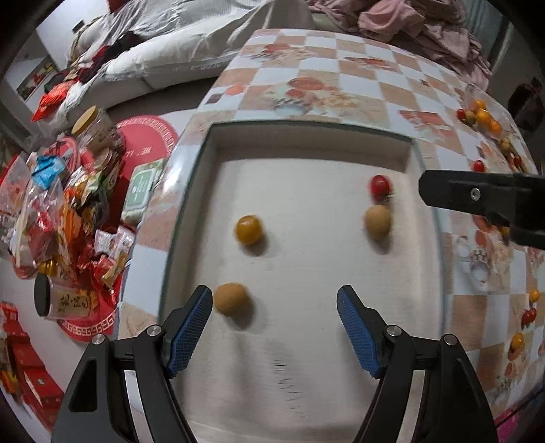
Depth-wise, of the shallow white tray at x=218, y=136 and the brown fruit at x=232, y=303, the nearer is the brown fruit.
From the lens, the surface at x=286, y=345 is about fourteen centimetres away.
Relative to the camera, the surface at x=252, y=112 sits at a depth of twenty-three centimetres.
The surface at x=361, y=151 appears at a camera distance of twenty centimetres.
